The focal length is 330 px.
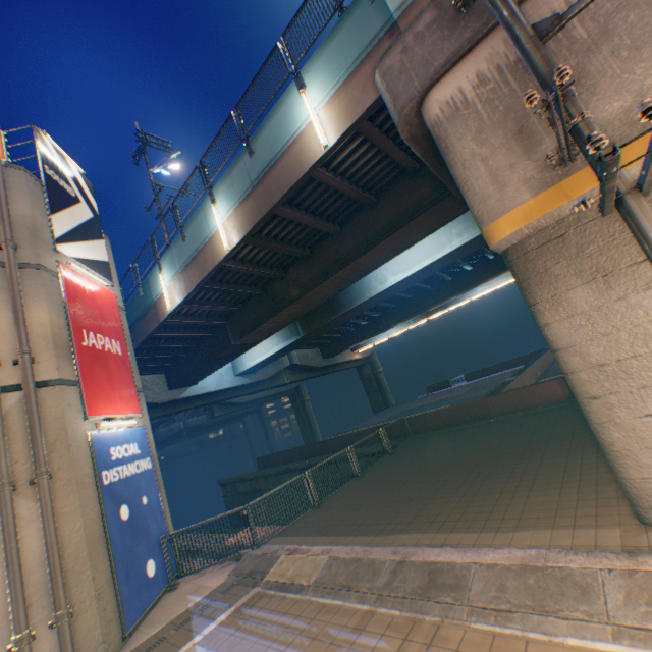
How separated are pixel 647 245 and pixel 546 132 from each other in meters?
2.86

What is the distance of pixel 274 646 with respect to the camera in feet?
16.8

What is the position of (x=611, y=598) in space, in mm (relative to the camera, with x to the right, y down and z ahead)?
(3236, 3086, 3691)

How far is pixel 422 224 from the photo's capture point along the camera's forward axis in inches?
448

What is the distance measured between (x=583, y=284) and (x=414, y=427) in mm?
13221

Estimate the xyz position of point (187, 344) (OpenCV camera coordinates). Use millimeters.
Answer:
(-8310, 1135, 19625)

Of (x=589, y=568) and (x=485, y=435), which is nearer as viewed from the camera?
(x=589, y=568)

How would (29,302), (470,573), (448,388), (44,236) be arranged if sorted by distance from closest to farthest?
1. (470,573)
2. (29,302)
3. (44,236)
4. (448,388)

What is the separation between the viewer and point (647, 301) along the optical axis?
14.4 ft

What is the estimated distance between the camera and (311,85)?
8.77 metres

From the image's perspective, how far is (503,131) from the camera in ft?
17.4

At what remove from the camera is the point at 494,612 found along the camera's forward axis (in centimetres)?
420

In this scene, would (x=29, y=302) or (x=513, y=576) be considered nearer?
(x=513, y=576)

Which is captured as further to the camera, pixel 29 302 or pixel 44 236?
pixel 44 236

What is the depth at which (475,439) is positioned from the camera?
12.0 m

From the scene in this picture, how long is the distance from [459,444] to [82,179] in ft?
54.8

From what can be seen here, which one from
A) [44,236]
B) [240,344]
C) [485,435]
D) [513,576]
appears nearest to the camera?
[513,576]

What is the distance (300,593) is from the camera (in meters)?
6.38

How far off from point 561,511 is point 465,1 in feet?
27.0

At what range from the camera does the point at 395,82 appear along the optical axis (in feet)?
21.0

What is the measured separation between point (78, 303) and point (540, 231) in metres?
11.0

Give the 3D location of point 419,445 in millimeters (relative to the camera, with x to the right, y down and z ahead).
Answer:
(4063, 5218, 14211)

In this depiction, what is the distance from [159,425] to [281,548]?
134 feet
